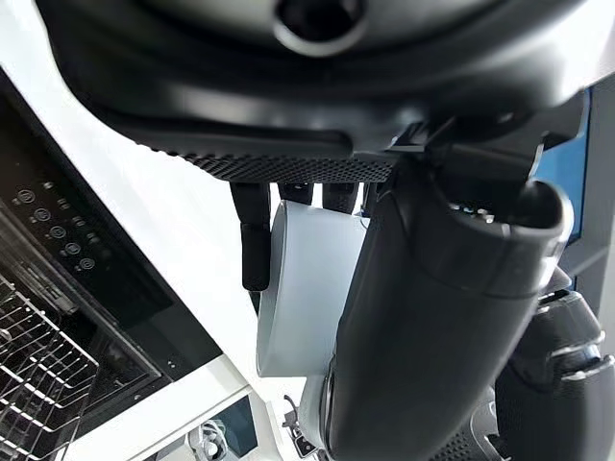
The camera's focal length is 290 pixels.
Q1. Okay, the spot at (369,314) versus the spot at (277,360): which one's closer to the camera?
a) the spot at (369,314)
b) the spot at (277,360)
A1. a)

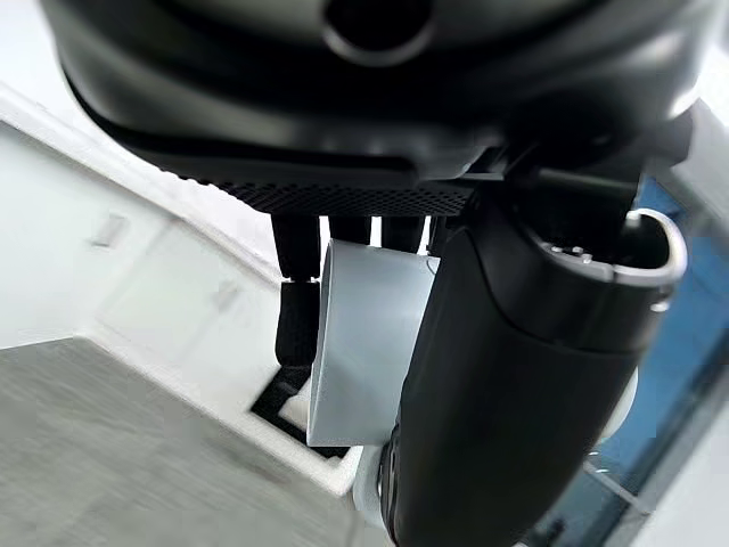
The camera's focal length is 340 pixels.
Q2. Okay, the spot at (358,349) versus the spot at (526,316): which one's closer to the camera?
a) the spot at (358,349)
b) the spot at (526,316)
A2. b)

